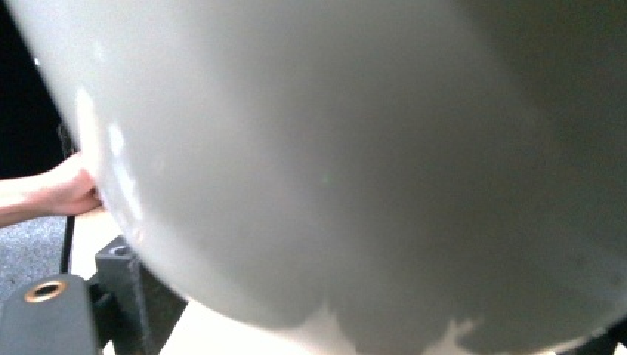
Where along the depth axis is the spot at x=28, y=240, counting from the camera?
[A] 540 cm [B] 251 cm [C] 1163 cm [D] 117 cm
D

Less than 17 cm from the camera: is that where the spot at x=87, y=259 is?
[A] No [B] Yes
A

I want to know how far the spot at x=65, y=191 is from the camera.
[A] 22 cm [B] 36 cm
B

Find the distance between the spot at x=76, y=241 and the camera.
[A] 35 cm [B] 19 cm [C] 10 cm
A

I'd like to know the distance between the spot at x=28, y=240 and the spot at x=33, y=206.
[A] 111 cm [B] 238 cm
A

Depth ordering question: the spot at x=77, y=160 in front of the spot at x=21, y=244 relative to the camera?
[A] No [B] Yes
B

